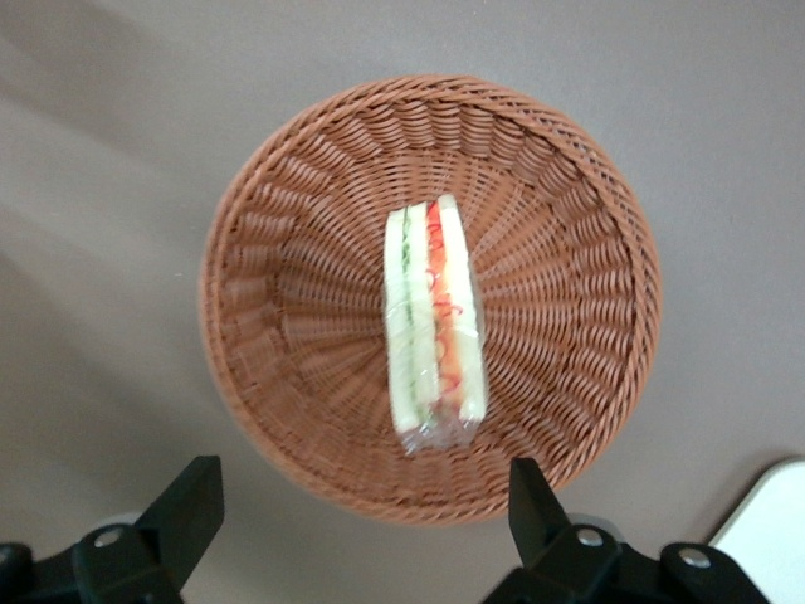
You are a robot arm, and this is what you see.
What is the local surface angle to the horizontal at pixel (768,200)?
Approximately 0°
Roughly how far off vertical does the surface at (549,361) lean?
Approximately 85°
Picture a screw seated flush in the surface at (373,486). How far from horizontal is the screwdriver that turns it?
Approximately 35°
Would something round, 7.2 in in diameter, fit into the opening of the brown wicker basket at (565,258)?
Yes
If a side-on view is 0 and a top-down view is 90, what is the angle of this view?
Approximately 78°
